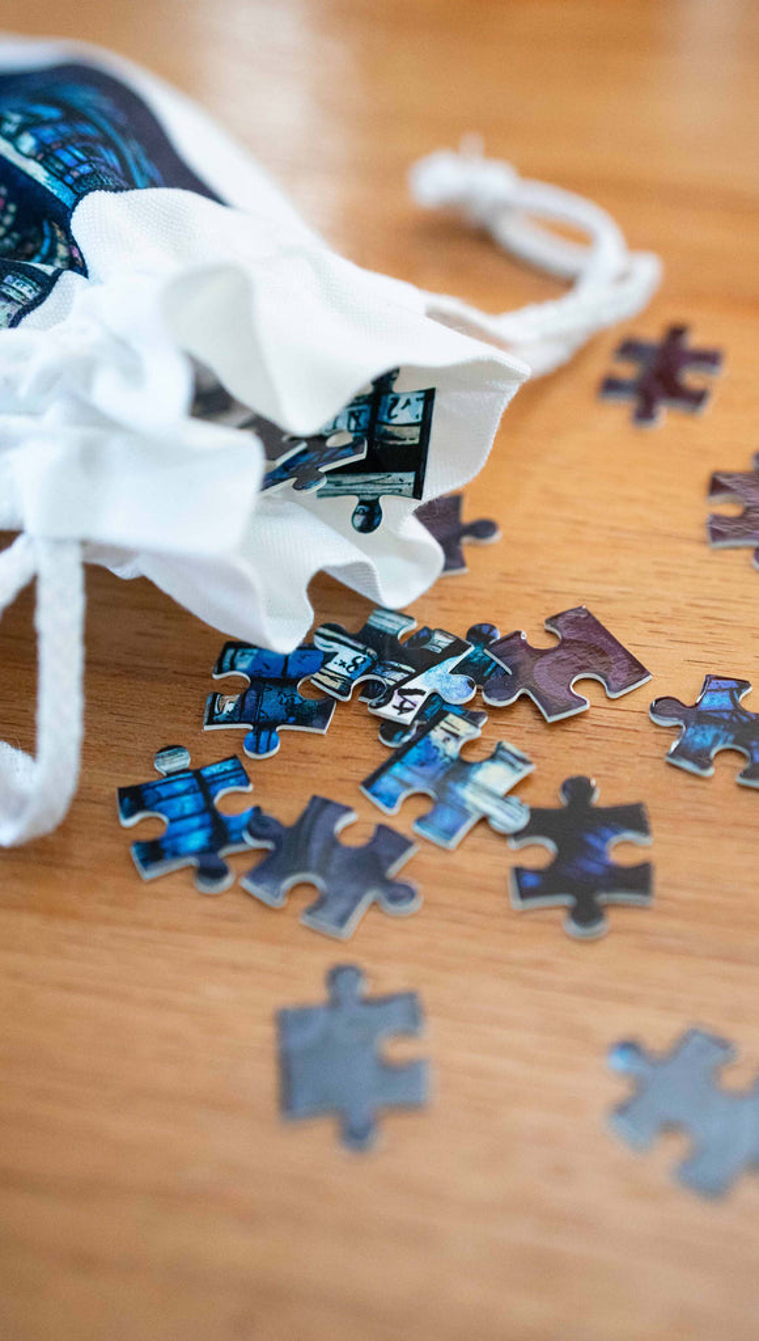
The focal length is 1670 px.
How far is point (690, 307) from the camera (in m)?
0.32
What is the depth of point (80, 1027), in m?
0.21
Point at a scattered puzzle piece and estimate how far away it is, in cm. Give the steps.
Pixel: (330, 867)
Edges: (250, 844), (418, 892)
Size in the image = √((418 − 250)² + (892 − 844)²) = 175 px
True size ≈ 2.3 cm
Distance = focal length × true size ÷ size in the image = 1670 × 2.3 ÷ 175 = 21.9 cm
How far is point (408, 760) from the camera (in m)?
0.23
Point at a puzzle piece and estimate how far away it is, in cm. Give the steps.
Pixel: (348, 1057)
Edges: (346, 1143), (351, 964)
Size in the image = √((351 − 346)² + (1143 − 964)²) = 179 px
True size ≈ 2.2 cm
Distance = focal length × true size ÷ size in the image = 1670 × 2.2 ÷ 179 = 20.5 cm
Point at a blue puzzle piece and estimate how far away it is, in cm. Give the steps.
Pixel: (187, 819)
Edges: (177, 745), (202, 892)
Size in the image = √((202 − 177)² + (892 − 745)²) = 149 px
True size ≈ 2.0 cm
Distance = focal length × true size ÷ size in the image = 1670 × 2.0 ÷ 149 = 22.4 cm
